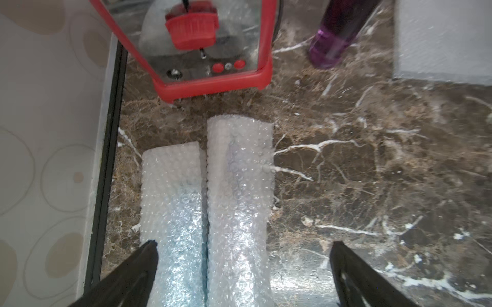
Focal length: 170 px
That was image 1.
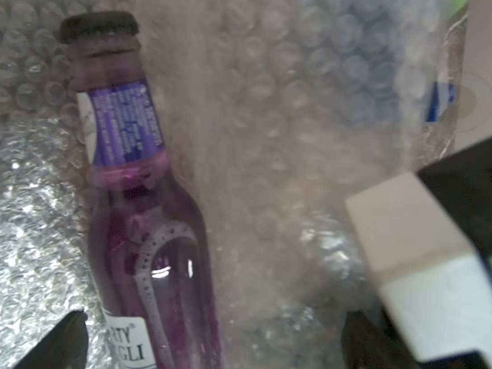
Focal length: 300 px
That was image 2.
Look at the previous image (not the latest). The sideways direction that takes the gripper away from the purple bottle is left.
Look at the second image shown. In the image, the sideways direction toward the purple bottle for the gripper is left.
